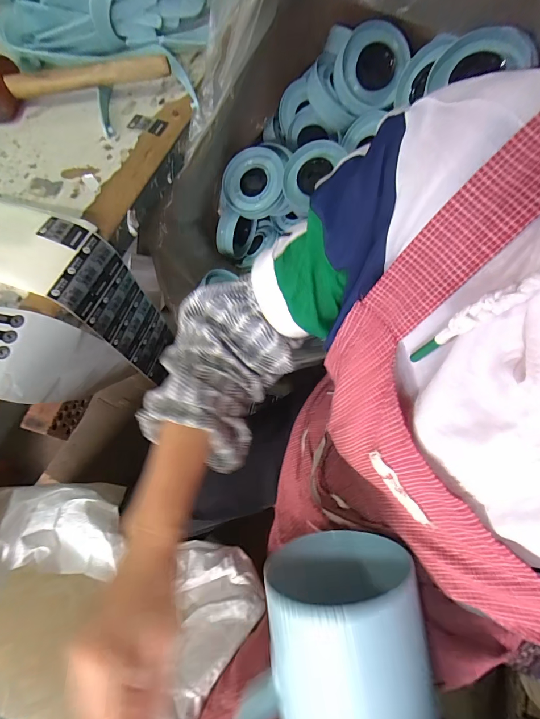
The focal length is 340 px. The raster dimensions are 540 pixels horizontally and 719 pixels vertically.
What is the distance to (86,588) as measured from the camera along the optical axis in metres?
0.471

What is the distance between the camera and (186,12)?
601mm

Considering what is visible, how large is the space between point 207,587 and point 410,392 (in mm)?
417

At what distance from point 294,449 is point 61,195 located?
472 mm

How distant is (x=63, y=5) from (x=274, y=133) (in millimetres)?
428

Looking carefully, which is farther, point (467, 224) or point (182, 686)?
point (182, 686)

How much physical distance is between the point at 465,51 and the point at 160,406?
2.148 feet

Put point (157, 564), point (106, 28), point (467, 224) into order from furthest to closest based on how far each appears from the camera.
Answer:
point (106, 28), point (157, 564), point (467, 224)

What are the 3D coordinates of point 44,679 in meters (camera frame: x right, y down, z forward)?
(-0.268, 0.379, 0.408)

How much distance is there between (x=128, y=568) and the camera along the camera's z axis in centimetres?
23.8

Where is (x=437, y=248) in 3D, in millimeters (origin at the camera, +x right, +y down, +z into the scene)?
(93, -61, 190)

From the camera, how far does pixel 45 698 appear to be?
1.279 feet

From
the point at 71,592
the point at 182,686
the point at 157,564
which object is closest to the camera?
the point at 157,564

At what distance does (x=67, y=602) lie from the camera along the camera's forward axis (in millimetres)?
464

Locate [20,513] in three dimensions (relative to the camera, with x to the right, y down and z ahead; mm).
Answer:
(-285, 176, 394)

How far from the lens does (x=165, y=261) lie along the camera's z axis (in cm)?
62.8

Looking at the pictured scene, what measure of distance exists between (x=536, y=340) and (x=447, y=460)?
8.7 centimetres

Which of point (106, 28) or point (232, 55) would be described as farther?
point (106, 28)

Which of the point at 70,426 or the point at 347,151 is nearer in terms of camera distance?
the point at 347,151

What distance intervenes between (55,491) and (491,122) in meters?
0.525

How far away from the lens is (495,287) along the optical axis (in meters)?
0.174

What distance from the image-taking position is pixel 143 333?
21.76 inches

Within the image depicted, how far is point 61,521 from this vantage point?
423 mm
